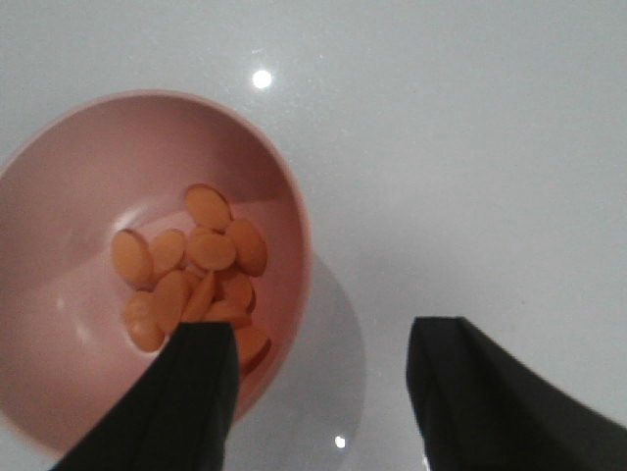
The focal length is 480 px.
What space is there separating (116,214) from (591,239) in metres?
0.221

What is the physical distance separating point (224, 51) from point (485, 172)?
151 mm

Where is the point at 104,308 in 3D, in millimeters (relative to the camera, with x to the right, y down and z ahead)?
(-96, 39, 226)

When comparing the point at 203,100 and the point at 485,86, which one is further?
the point at 485,86

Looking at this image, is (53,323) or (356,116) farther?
(356,116)

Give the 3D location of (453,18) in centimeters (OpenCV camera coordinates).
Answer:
(7.5, -10.8, 25.5)

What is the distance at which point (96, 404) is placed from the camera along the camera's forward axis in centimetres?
19.8

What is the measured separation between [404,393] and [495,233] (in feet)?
0.277

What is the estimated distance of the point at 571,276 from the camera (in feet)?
0.714

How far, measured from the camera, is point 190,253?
0.224 m

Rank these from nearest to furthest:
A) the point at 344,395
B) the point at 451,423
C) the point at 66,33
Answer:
the point at 451,423 < the point at 344,395 < the point at 66,33

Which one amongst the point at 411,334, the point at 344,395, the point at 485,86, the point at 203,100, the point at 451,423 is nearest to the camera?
the point at 451,423

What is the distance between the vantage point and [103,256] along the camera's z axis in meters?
0.232

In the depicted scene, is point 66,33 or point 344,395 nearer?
point 344,395

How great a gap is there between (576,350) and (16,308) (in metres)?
0.237

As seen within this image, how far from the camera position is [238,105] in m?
0.254

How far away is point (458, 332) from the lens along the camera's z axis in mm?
101

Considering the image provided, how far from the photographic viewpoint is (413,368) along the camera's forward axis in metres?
0.104

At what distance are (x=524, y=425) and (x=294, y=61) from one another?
0.223 metres

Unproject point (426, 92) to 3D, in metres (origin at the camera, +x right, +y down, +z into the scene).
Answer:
(0.059, -0.067, 0.246)

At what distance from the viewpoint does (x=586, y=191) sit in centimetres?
22.6

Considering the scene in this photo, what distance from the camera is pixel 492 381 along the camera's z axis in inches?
3.29

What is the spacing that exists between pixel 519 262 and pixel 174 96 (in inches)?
6.60
